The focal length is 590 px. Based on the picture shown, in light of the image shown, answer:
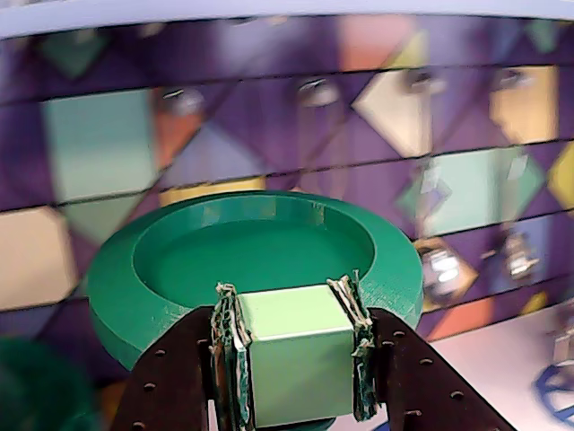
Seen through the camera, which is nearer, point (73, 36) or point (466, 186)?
point (73, 36)

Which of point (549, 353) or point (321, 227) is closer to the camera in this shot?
point (321, 227)

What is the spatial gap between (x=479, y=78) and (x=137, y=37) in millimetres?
224

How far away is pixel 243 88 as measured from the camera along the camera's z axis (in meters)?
0.337

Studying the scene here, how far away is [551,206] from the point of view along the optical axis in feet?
1.478

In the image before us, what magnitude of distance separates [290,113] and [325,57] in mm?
40

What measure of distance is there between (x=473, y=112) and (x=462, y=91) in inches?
0.73

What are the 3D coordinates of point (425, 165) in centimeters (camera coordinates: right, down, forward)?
(8.0, -3.2, 39.6)

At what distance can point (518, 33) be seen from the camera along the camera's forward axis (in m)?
0.394

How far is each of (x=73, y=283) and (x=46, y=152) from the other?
77 mm

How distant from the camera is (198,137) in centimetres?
33.7

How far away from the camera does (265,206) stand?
294mm

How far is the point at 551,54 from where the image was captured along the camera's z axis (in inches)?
16.12

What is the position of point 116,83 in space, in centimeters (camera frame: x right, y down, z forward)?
(-10.4, -7.0, 31.3)

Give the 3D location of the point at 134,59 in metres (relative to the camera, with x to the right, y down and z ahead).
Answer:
(-0.094, -0.083, 0.312)

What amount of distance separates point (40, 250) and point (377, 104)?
0.219 metres

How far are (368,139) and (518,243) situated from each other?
162 mm

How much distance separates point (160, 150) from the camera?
1.089ft

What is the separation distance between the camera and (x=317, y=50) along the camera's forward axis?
0.346m

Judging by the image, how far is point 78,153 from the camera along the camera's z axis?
317 millimetres
